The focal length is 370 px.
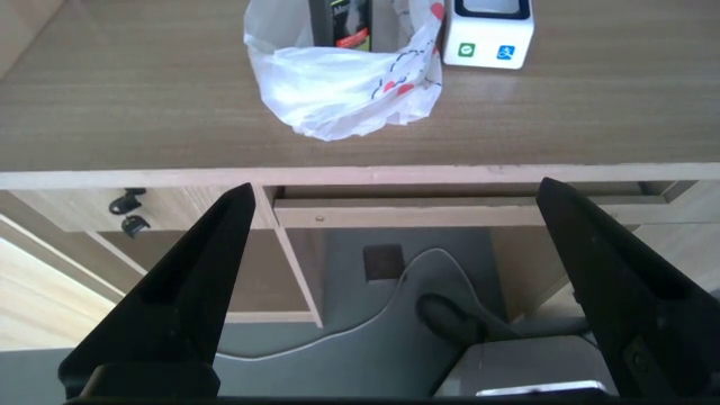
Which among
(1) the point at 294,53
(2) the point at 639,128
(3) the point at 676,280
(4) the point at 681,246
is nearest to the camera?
(3) the point at 676,280

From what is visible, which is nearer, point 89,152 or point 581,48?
point 89,152

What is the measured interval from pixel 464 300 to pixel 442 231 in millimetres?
205

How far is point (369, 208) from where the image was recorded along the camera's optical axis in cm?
43.3

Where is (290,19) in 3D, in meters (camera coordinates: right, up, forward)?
(-0.075, 0.221, 0.426)

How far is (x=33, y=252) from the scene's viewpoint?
466 mm

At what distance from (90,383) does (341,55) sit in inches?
11.30

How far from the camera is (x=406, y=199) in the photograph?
17.06 inches

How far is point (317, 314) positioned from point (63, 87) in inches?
23.30

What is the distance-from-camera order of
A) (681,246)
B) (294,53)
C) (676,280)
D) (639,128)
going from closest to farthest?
(676,280) → (294,53) → (639,128) → (681,246)

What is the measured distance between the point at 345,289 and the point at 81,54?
707mm

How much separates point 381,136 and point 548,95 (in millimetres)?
192

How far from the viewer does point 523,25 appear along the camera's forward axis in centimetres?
37.8

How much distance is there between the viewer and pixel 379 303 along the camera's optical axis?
932 millimetres

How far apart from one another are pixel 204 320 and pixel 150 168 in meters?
0.301

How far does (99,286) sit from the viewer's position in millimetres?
572

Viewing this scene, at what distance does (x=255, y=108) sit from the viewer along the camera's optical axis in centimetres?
38.7

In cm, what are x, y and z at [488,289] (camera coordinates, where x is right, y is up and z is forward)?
(33.3, -19.6, 93.9)

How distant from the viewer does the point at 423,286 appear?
0.949 m

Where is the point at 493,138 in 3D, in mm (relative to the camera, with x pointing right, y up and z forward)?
(133, 71, 362)

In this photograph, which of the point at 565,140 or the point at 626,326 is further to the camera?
the point at 565,140

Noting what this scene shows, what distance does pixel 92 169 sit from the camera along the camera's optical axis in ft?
1.132

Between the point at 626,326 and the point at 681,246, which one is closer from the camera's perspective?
the point at 626,326
